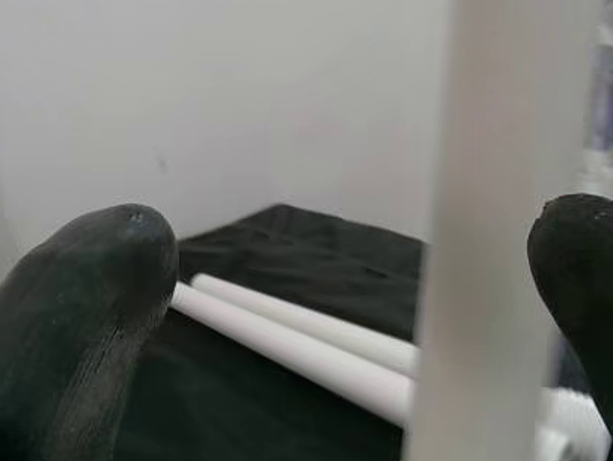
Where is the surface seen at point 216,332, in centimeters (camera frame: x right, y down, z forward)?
(-8.5, 9.4, 57.9)

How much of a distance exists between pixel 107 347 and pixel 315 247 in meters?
0.709

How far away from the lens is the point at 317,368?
0.484 m

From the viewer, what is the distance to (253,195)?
0.858 metres

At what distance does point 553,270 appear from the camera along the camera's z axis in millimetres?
93

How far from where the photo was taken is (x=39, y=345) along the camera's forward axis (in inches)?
2.43

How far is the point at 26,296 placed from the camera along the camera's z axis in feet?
0.218

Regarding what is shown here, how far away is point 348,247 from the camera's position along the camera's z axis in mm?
778

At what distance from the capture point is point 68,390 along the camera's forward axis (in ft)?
0.207

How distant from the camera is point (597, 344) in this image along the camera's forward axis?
0.083 m

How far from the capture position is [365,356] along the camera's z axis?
0.483m

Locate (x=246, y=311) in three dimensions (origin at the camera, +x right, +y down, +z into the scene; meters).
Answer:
(-0.056, 0.074, 0.573)

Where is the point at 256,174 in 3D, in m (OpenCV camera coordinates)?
(-0.069, -0.079, 0.851)
